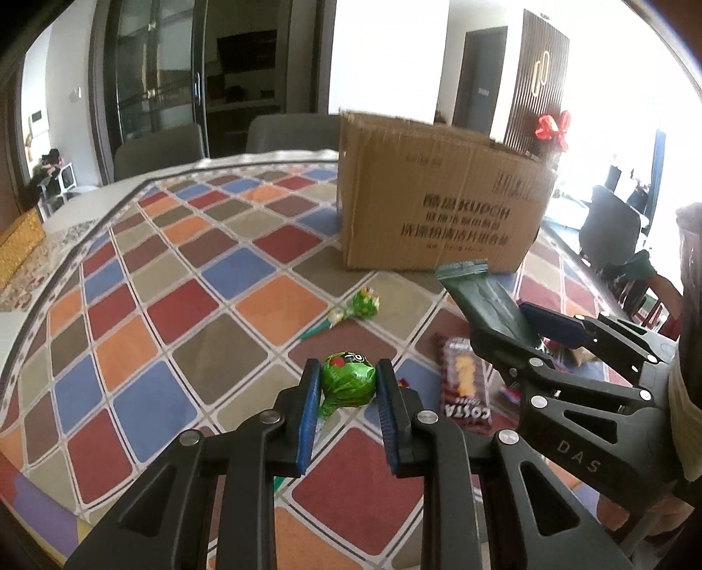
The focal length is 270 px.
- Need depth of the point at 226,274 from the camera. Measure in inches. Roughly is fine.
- 11 inches
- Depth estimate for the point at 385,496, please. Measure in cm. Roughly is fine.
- 13 centimetres
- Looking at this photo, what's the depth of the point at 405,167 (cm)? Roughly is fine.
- 21 centimetres
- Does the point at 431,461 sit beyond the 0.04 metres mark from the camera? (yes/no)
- yes
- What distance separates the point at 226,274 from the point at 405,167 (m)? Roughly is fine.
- 0.21 metres
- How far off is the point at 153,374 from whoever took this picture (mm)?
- 178 millimetres
